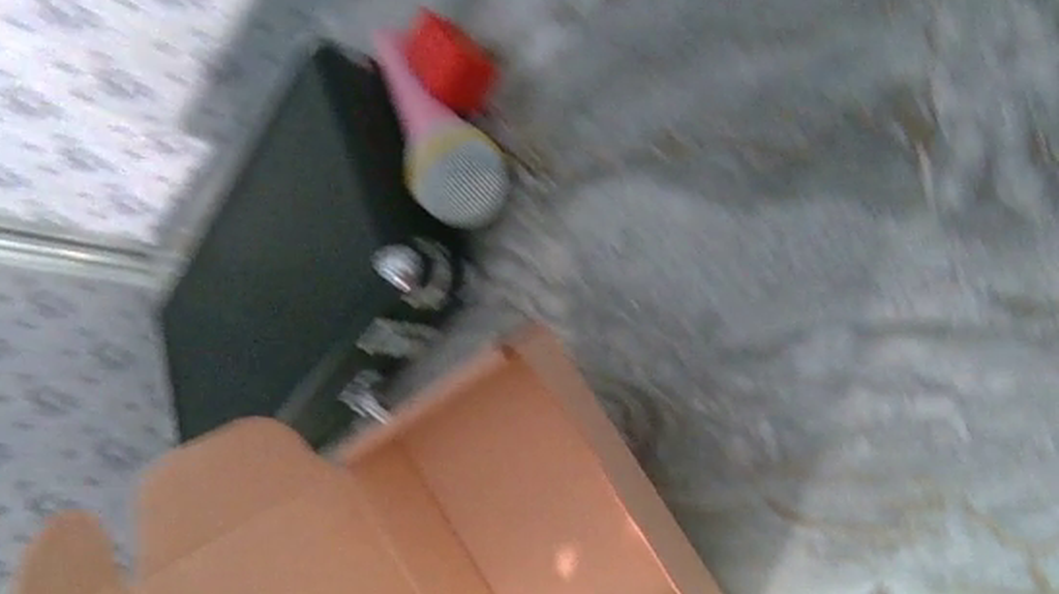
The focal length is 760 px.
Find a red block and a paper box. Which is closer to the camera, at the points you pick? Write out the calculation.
Red block: pixel (450, 64), depth ≈ 42.4 cm
Paper box: pixel (471, 587), depth ≈ 34.6 cm
Comparison: 34.6 < 42.4
Answer: paper box
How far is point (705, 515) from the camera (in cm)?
31.5
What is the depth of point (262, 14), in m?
0.633
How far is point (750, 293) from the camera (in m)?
0.308
